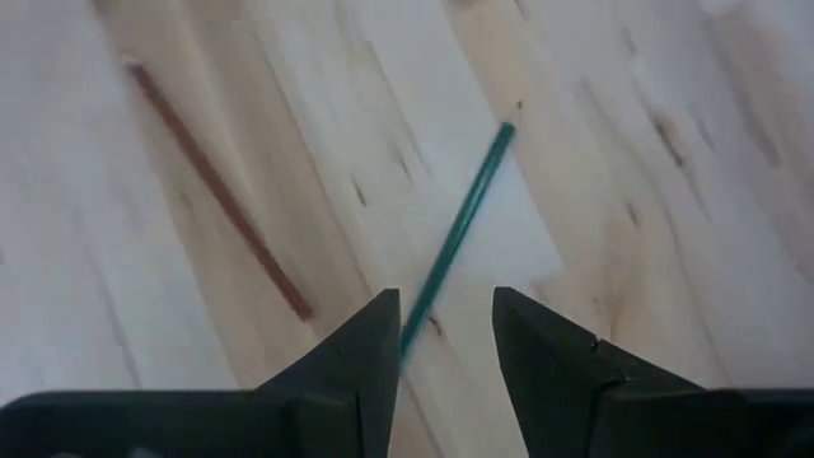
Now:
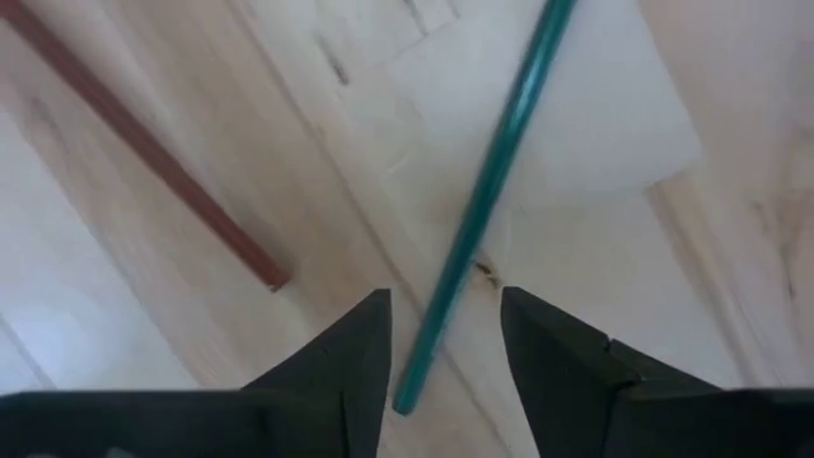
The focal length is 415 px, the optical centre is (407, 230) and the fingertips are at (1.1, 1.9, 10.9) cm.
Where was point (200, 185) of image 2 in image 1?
[268, 250]
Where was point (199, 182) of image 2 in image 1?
[267, 247]
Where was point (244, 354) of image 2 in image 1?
[276, 366]
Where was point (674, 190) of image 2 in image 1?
[547, 285]
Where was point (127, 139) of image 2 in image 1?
[231, 218]
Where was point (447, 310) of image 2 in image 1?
[409, 345]
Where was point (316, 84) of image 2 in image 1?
[347, 203]
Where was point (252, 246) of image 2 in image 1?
[291, 287]
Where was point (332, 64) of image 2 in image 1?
[357, 192]
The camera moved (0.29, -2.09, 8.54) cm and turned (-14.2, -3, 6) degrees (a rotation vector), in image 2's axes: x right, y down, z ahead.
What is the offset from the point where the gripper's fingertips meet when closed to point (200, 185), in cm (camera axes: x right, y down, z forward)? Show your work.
Same point in image 1: (268, 250)
Lens distortion: small
With the camera's turn undone = (268, 250) rotated by (14.2, 3, -6) degrees = (287, 160)
Disparity in x = 287 - 200 = 87 px
Pixels from centre = 287 - 407 = -120 px
Depth = (focal length * move right - pixels from centre * move ahead) / disparity = (415 * 0.29 - (-120) * 8.54) / 87 = (120.35 - (-1024.8)) / 87 = 1145.15 / 87 = 13.2 cm
Right of the camera = (x - centre x) * depth / focal length = (200 - 407) * 13.2 / 415 = -6.6 cm
Down from the camera = (y - centre y) * depth / focal length = (185 - 230) * 13.2 / 415 = -1.4 cm
Offset = (right, down, depth) - fingertips = (-6.6, -1.4, 13.2) - (1.1, 1.9, 10.9) = (-7.7, -3.3, 2.3) cm
Between the fingers? no
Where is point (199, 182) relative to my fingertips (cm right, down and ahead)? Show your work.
Same point in image 1: (267, 247)
Lens distortion: small
With the camera's turn undone = (267, 247) rotated by (14.2, 3, -6) degrees = (286, 157)
Disparity in x = 286 - 199 = 87 px
Pixels from centre = 286 - 407 = -121 px
Depth = (focal length * move right - pixels from centre * move ahead) / disparity = (415 * 0.29 - (-121) * 8.54) / 87 = (120.35 - (-1033.34)) / 87 = 1153.69 / 87 = 13.3 cm
Right of the camera = (x - centre x) * depth / focal length = (199 - 407) * 13.3 / 415 = -6.7 cm
Down from the camera = (y - centre y) * depth / focal length = (182 - 230) * 13.3 / 415 = -1.5 cm
Offset = (right, down, depth) - fingertips = (-6.7, -1.5, 13.3) - (1.1, 1.9, 10.9) = (-7.8, -3.4, 2.4) cm
Between the fingers? no
